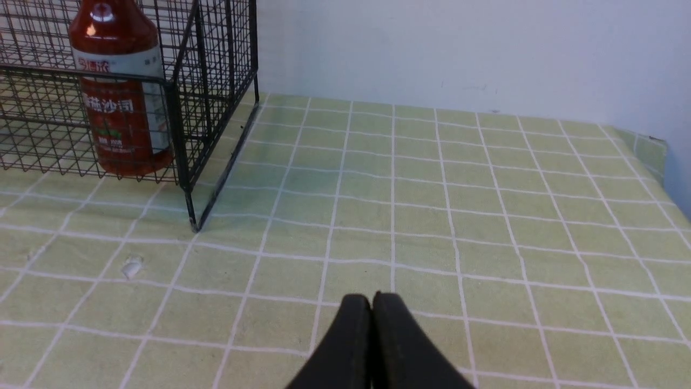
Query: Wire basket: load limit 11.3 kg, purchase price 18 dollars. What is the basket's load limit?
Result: 11.3 kg
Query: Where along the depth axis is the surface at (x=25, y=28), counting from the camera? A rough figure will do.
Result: Looks like 21 inches.
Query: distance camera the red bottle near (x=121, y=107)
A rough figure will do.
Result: 13 inches, roughly.
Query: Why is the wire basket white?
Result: The wire basket is actually black, not white.
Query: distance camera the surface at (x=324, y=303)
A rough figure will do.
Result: Depth: 13 inches.
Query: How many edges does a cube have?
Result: 12 edges
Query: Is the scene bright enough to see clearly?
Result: Yes, the scene is lit well enough to make out the tabletop and its grid lines clearly.
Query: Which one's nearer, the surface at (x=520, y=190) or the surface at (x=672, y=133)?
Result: Closer: the surface at (x=520, y=190)
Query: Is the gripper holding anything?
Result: No, there is nothing held in the gripper.
